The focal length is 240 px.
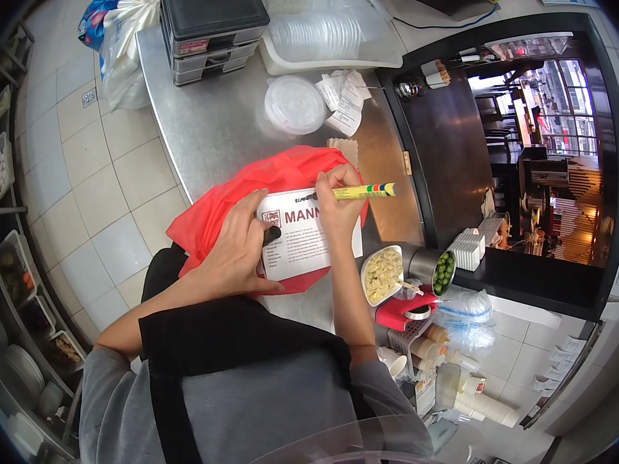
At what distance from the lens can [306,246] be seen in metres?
0.357

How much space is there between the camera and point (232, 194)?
1.207 feet

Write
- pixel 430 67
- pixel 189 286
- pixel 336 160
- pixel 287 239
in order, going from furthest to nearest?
pixel 430 67, pixel 336 160, pixel 287 239, pixel 189 286

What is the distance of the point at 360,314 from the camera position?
0.369 metres

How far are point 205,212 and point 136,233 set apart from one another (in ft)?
3.355

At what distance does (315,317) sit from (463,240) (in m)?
0.601

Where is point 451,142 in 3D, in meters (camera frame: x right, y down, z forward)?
(0.553, -0.353, 0.764)

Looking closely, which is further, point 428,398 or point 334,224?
point 428,398

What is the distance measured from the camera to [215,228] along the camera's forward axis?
1.150 ft

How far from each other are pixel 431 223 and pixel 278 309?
57.0 cm

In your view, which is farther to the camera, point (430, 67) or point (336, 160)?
point (430, 67)

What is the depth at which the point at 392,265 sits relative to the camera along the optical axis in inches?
23.68

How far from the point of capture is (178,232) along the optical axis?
0.339 m

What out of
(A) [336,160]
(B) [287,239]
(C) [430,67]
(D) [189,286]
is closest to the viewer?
(D) [189,286]

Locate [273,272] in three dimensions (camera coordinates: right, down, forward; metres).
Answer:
(-0.053, 0.058, 0.338)

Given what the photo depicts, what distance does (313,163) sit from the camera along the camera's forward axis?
0.407 metres

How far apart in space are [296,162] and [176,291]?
28.2 cm

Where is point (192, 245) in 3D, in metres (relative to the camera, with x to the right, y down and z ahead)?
(-0.182, 0.021, 0.339)

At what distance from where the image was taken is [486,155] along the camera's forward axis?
0.939 m

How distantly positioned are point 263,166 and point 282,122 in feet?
0.362

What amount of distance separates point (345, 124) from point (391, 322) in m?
0.566

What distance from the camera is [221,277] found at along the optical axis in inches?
10.86
